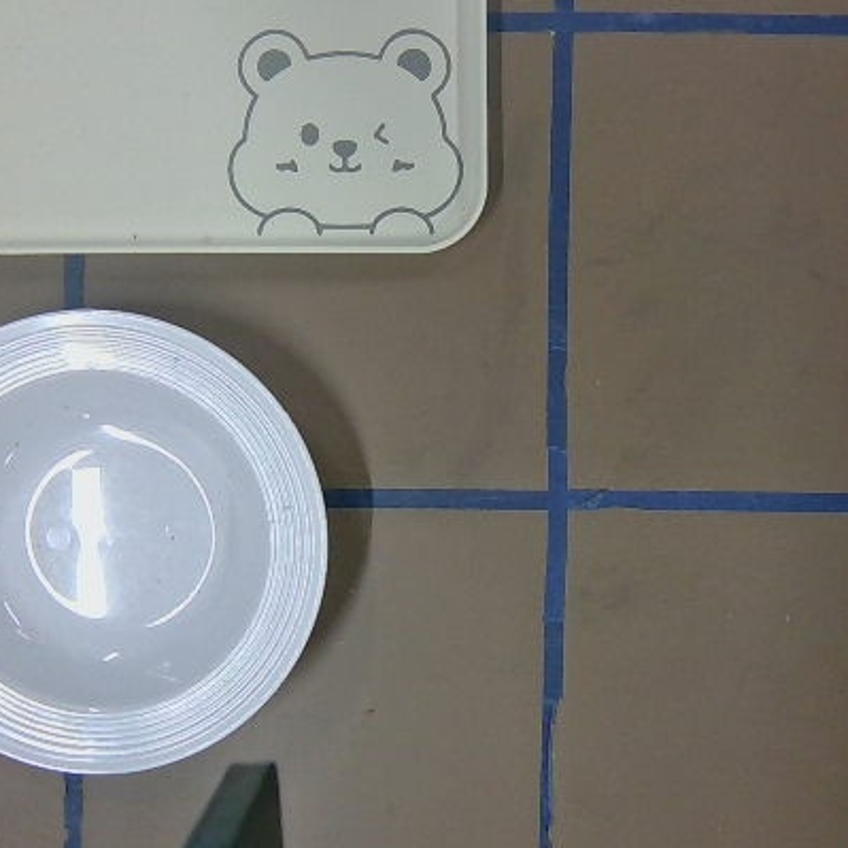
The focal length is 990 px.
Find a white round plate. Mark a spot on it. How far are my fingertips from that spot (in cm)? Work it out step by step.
Where the fingertips would meet: pixel (574, 778), depth ≈ 16.0 cm
White round plate: pixel (94, 528), depth ≈ 50.0 cm
Forward = object depth - fingertip depth = 50.0 - 16.0 = 34.0 cm
Right of the fingertips ≈ -21.8 cm
Down from the fingertips ≈ -0.4 cm
Straight-line distance = √(forward² + right² + down²) = √(34.0² + (-21.8)² + (-0.4)²) = 40.4 cm
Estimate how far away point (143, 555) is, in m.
0.501
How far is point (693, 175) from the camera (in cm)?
49.9
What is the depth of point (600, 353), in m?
0.502
